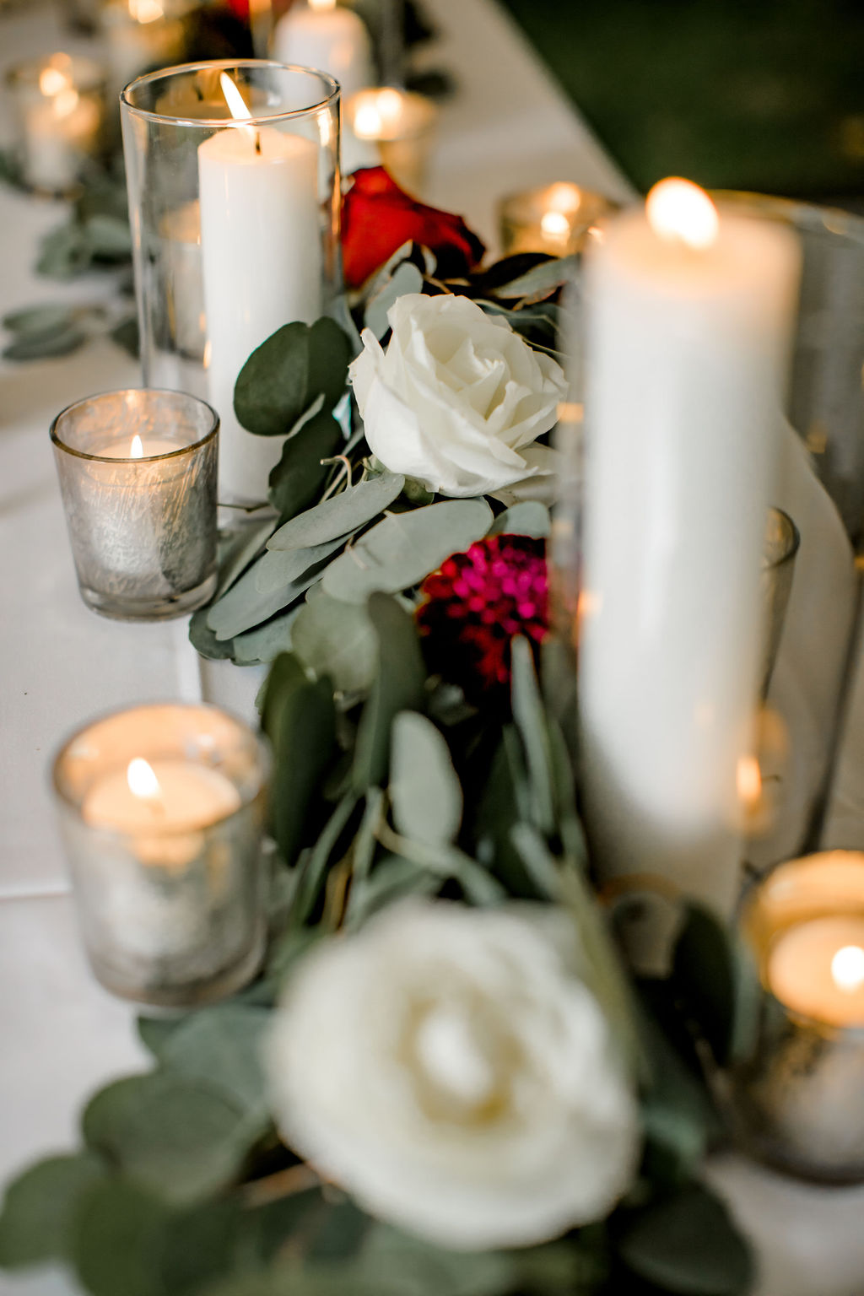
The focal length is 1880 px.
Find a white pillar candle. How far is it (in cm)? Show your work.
Position in the image: (677, 529)
Edges: (662, 877), (693, 186)
Apparent size = sqrt((693 - 662)^2 + (877 - 186)^2) = 692 px
Physical size ≈ 18.3 cm
Distance from the camera = focal length * physical size / apparent size = 1880 * 18.3 / 692 = 49.7 cm
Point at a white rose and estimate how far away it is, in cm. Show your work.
Position in the image: (455, 1076)
Edges: (302, 964), (621, 1192)
Apparent size = sqrt((621 - 302)^2 + (1192 - 964)^2) = 392 px
Physical size ≈ 9.6 cm
Distance from the camera = focal length * physical size / apparent size = 1880 * 9.6 / 392 = 46.0 cm
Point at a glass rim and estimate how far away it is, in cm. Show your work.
Position in the image: (224, 67)
Edges: (121, 97), (341, 89)
Apparent size = sqrt((341 - 121)^2 + (97 - 89)^2) = 220 px
Physical size ≈ 9.2 cm
Distance from the camera = focal length * physical size / apparent size = 1880 * 9.2 / 220 = 78.6 cm
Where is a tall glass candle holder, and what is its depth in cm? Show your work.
Position in the image: (231, 229)
Edges: (223, 500), (234, 65)
Apparent size = sqrt((234 - 223)^2 + (500 - 65)^2) = 435 px
Physical size ≈ 18.2 cm
Distance from the camera = focal length * physical size / apparent size = 1880 * 18.2 / 435 = 78.7 cm
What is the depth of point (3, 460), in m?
0.90
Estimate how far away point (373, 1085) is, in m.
0.45
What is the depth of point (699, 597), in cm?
50.7
